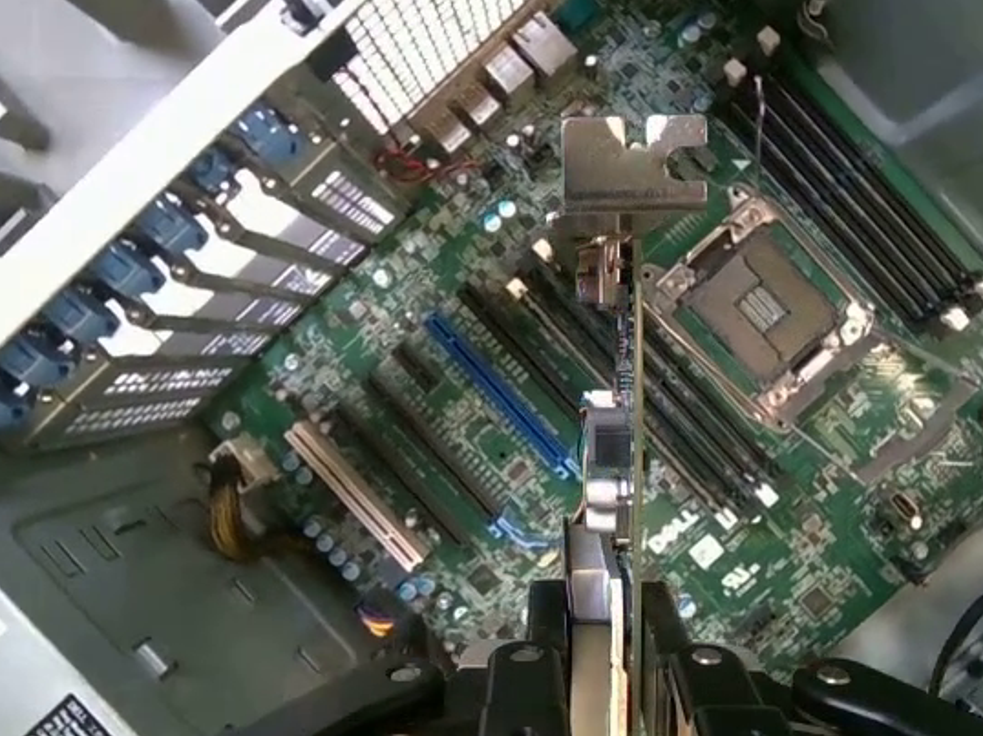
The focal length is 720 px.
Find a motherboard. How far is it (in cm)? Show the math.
Location: (852, 393)
Endpoints: (432, 174), (859, 622)
Size in pixels = √((859 − 432)² + (622 − 174)²) = 619 px
Real size ≈ 29.0 cm
Depth = focal length × real size / size in pixels = 720 × 29.0 / 619 = 33.7 cm
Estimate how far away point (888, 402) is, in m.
0.33
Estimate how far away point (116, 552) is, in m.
0.24
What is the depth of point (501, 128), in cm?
33.1
